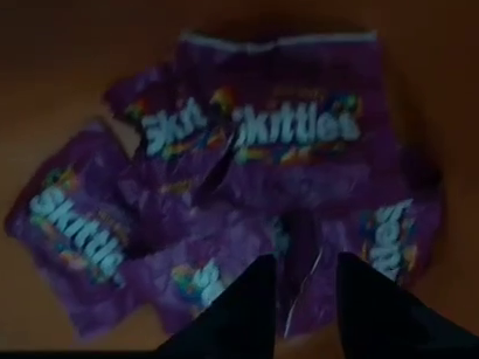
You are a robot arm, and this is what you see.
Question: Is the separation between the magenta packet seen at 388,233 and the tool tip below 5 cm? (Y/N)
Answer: N

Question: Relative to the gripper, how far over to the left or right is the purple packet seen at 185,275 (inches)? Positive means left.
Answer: 1.8

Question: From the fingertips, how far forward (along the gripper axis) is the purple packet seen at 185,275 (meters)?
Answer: 0.048

